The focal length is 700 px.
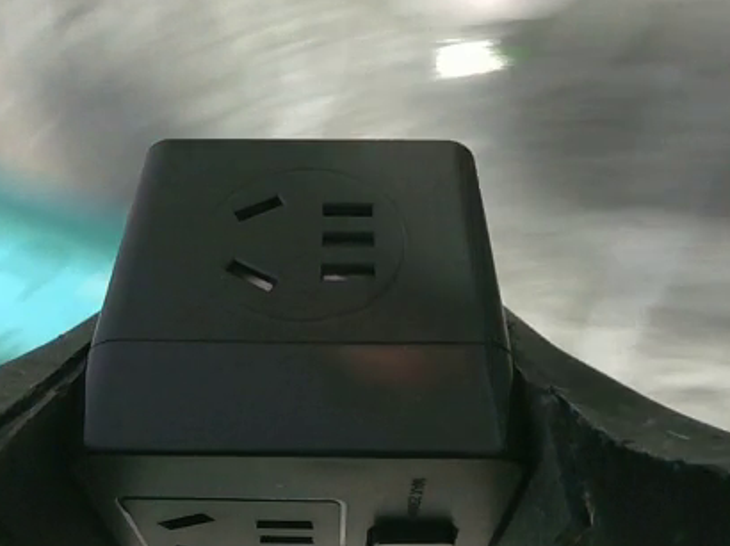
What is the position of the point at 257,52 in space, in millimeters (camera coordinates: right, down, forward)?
(-32, -65, 200)

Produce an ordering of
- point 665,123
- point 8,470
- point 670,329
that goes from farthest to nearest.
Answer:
point 670,329 > point 665,123 > point 8,470

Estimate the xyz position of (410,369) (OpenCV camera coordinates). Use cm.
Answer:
(0.6, 1.2, 9.1)

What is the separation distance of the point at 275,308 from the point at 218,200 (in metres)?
0.024

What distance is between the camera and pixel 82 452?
0.086 metres

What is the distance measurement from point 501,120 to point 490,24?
2.3 centimetres

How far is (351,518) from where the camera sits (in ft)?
0.320

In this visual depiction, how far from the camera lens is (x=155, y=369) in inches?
3.55

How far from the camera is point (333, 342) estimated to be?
0.306ft

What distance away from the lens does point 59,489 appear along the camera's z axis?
0.093 m

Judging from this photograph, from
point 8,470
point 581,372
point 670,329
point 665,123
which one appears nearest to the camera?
point 8,470

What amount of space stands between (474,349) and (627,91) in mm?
75

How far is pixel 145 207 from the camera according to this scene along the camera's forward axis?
0.356 ft

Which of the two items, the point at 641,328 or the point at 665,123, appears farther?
the point at 641,328

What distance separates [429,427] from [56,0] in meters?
0.240

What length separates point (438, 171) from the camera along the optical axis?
115 millimetres

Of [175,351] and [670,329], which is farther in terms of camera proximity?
[670,329]

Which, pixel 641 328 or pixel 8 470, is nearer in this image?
pixel 8 470

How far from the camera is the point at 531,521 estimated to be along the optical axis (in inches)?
3.67

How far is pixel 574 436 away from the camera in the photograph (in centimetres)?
7.7

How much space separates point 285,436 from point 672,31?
100mm

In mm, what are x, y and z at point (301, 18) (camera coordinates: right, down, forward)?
(-17, -68, 181)

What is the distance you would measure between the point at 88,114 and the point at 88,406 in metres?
0.236
